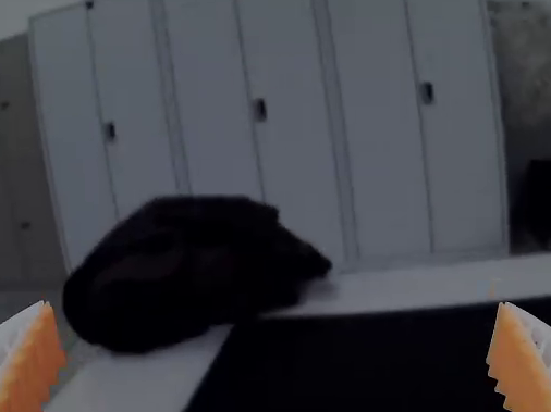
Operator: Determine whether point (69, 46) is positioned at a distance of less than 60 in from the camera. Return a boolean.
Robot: false
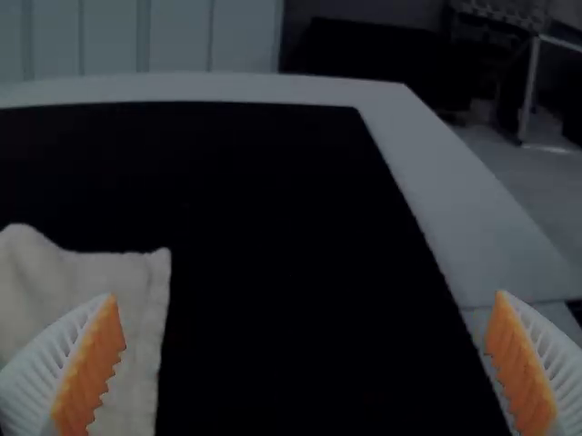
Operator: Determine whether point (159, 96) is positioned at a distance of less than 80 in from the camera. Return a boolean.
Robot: true
